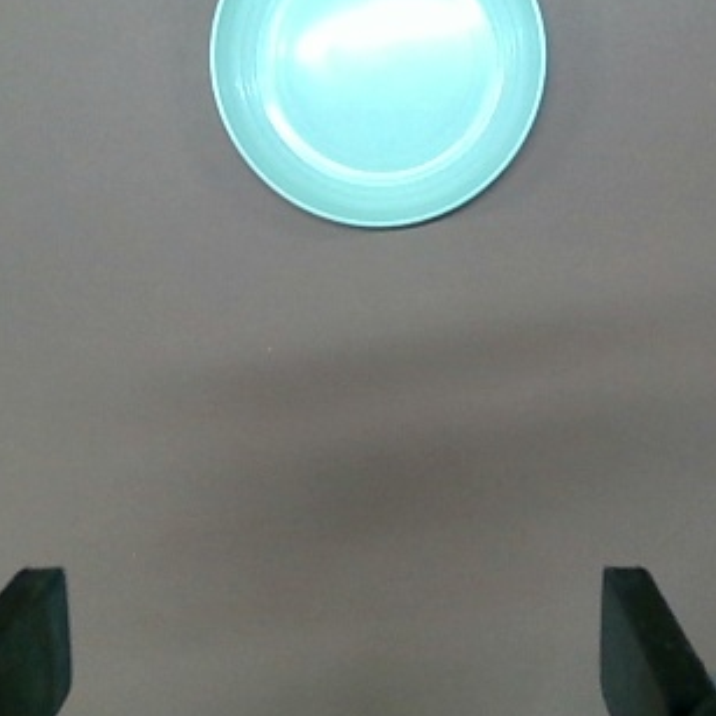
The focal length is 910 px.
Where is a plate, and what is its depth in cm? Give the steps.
Position in the image: (378, 47)
Edges: (211, 55), (544, 55)
Apparent size = 544 - 211 = 333 px
Physical size ≈ 19.7 cm
Distance from the camera = focal length × physical size / apparent size = 910 × 19.7 / 333 = 53.8 cm
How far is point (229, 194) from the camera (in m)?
0.567
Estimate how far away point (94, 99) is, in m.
0.562
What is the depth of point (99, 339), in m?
0.579
